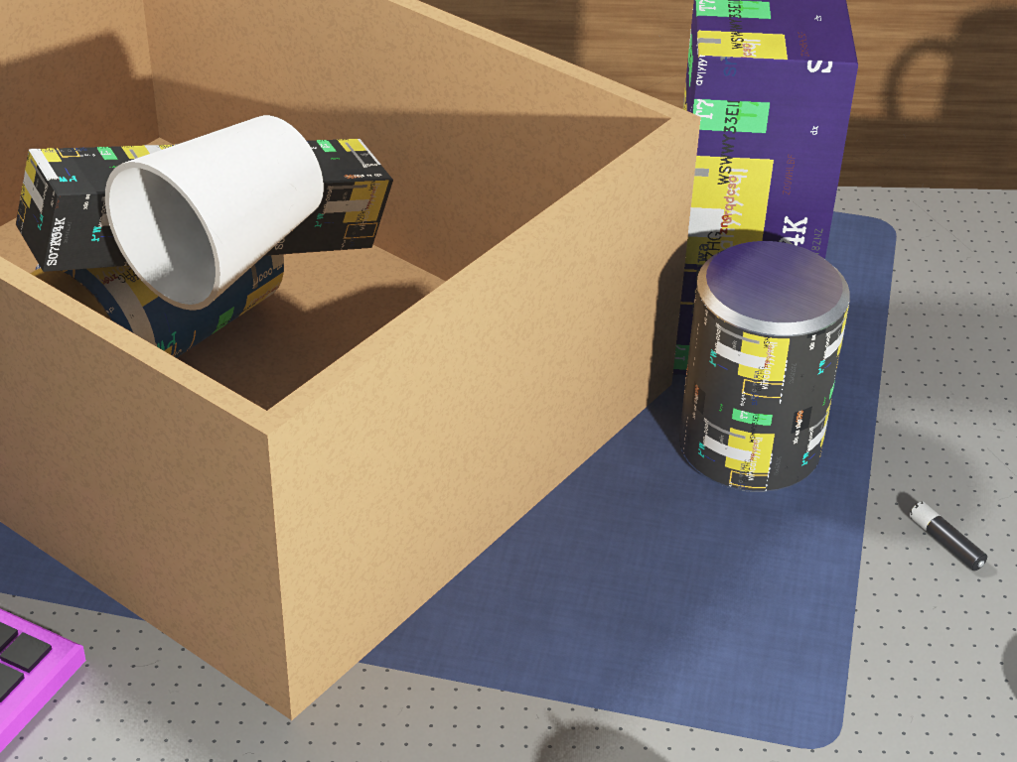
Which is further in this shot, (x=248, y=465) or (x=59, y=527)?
(x=59, y=527)

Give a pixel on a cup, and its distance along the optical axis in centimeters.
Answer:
(229, 197), 81.8 centimeters

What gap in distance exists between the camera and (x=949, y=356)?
100.1 cm

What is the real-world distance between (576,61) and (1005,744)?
29.51 inches

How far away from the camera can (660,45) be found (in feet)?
4.555

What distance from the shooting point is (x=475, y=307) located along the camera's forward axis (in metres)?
0.770

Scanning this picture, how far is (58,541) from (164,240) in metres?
0.153

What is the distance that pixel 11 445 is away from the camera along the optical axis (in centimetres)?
83.2

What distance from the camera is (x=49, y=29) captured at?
40.74 inches

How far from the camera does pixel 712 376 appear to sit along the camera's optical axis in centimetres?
87.5

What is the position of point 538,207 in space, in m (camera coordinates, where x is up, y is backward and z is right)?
(0.093, -0.957, 0.016)

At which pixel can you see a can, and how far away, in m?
(762, 364), 0.854 m

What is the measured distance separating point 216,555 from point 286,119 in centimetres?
37.4

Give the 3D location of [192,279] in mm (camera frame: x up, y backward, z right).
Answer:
(49, -862, -152)

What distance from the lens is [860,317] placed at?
1026mm

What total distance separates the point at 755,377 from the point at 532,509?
13.1cm

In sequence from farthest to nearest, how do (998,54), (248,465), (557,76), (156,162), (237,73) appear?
1. (998,54)
2. (237,73)
3. (557,76)
4. (156,162)
5. (248,465)

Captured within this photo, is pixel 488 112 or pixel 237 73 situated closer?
pixel 488 112

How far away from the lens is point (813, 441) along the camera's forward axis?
900mm
